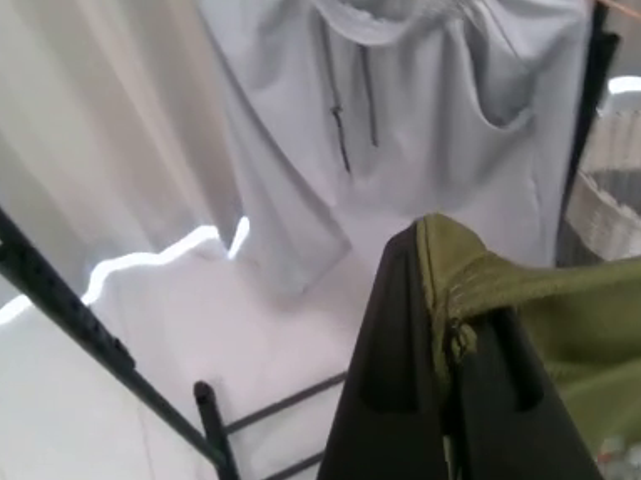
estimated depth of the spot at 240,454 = 1149mm
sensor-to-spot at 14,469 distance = 1198mm
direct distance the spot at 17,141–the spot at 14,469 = 685mm
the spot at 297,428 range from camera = 1164mm
